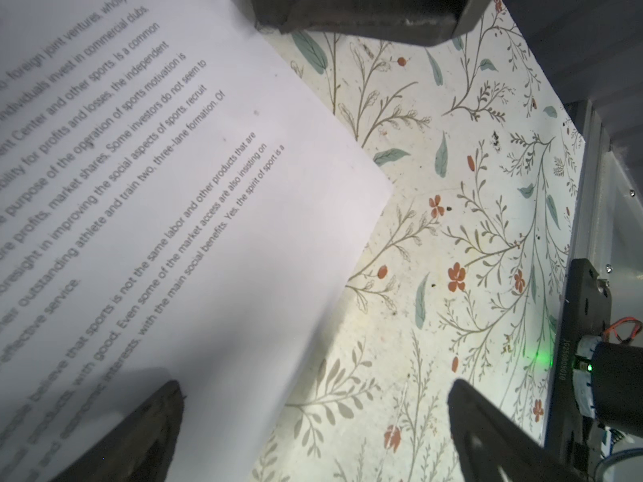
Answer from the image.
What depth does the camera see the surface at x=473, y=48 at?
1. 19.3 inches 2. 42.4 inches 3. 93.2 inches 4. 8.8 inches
4. 8.8 inches

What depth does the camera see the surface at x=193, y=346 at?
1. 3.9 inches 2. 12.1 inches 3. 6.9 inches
1. 3.9 inches

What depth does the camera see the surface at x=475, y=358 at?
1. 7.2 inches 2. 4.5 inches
1. 7.2 inches

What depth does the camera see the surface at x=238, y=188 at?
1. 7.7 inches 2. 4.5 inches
2. 4.5 inches

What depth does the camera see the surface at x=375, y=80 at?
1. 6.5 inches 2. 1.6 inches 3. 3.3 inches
1. 6.5 inches

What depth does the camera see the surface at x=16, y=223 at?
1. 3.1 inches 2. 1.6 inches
1. 3.1 inches

